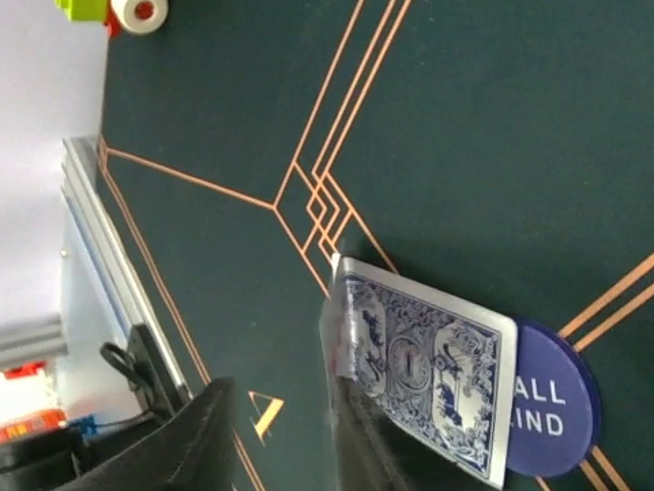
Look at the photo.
**If your gaze crosses the photo side to side and lands on the card at (427, 352) earlier than the blue disc, which edge is it heading toward, right or left?**
right

**Suppose the card at (427, 352) and a cup placed at the exact middle of the image trade positions. Which way does the card at (427, 352) travel, left or right?**
left

**Pushing the blue disc rightward: does that bring it nearer the image centre?**
no

